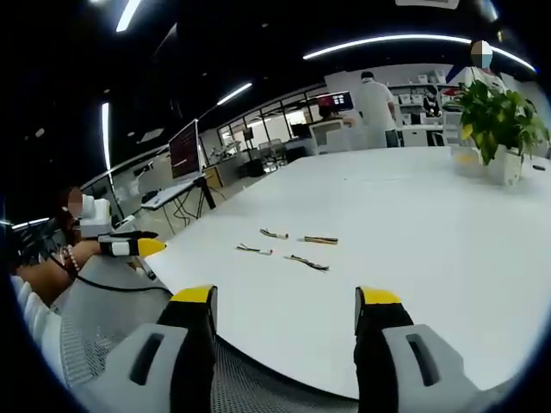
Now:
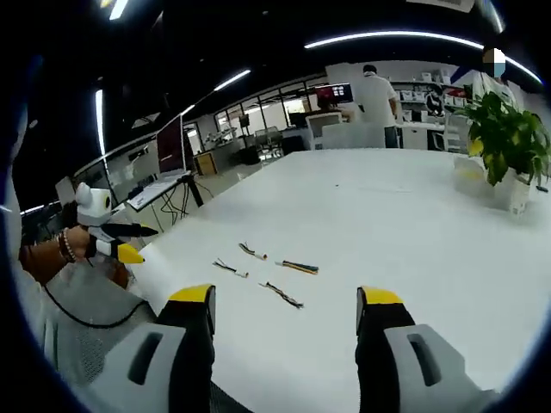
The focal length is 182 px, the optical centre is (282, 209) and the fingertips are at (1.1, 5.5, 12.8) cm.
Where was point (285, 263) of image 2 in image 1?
[306, 238]
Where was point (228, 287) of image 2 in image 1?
[252, 265]
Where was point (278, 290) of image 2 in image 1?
[303, 259]
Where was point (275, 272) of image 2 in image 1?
[297, 246]
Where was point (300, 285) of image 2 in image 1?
[323, 254]
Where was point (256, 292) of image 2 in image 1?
[280, 265]
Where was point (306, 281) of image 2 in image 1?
[328, 251]
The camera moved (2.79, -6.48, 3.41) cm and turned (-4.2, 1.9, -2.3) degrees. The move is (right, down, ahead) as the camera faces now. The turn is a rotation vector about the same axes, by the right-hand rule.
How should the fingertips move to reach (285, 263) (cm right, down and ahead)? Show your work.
In image 1: (306, 238)
Lens distortion: small
Without the rotation = (306, 238) rotated by (4.2, -1.9, 2.3) degrees = (299, 225)
Disparity in y = 225 - 263 = -38 px
Pixels from centre = 225 - 209 = 16 px
Depth = (focal length · move down - pixels from centre · move ahead) / disparity = (182 · (-6.48) - 16 · 3.41) / (-38) = (-1179.36 - 54.56) / (-38) = -1233.92 / (-38) = 32.5 cm
Right of the camera ≈ 0.6 cm
Down from the camera ≈ 9.9 cm
From the fingertips = (right, down, depth) - fingertips = (0.6, 9.9, 32.5) - (1.1, 5.5, 12.8) = (-0.5, 4.4, 19.7) cm
Between the fingers? no
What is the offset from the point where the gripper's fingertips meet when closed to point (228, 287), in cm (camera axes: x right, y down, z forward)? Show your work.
In image 1: (252, 265)
Lens distortion: too large to triangulate
Depth by eye ≈ 29.8 cm
Right of the camera ≈ -9.7 cm
Down from the camera ≈ 14.2 cm
From the fingertips = (right, down, depth) - fingertips = (-9.7, 14.2, 29.8) - (1.1, 5.5, 12.8) = (-10.8, 8.7, 17.0) cm
Between the fingers? no
